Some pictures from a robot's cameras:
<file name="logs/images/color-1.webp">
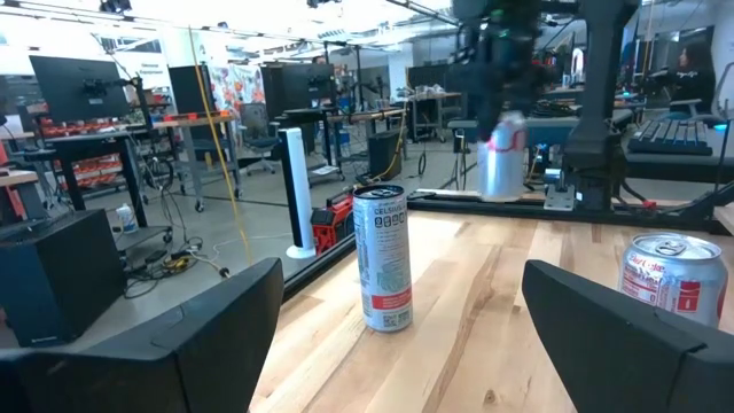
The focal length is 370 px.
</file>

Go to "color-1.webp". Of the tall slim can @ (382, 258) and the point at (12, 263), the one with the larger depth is the point at (12, 263).
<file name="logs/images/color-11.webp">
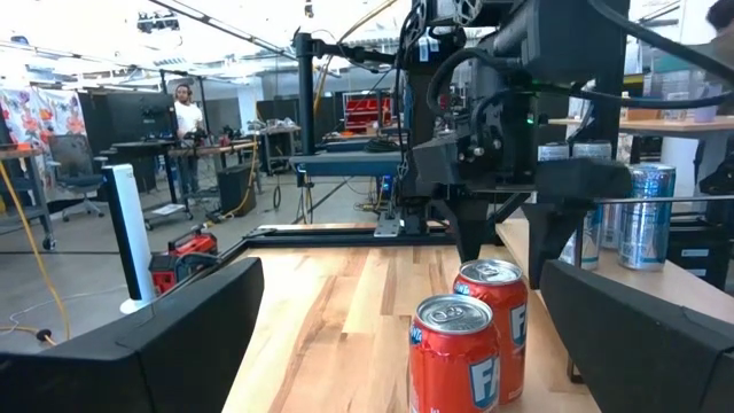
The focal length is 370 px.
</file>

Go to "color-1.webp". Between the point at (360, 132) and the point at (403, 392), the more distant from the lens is the point at (360, 132).
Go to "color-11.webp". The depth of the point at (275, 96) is 5.17 m.
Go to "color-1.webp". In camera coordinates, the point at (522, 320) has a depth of 0.42 m.
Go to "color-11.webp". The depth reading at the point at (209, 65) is 5.03 m.
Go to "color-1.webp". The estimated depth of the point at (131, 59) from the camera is 4.41 m.
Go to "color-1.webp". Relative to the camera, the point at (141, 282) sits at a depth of 2.31 m.
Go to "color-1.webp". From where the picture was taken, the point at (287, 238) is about 2.80 m away.
